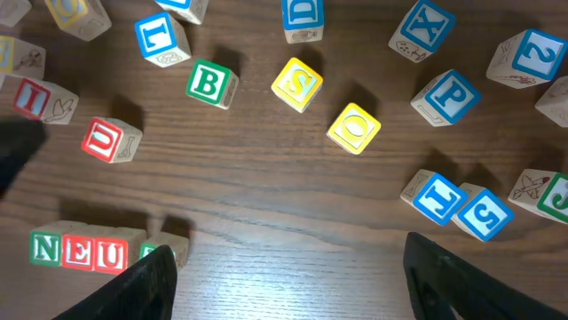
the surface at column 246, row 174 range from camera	26 cm
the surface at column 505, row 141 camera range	23 cm
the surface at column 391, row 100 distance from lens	24 cm
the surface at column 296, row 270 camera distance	26 cm
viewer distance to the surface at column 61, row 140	27 cm
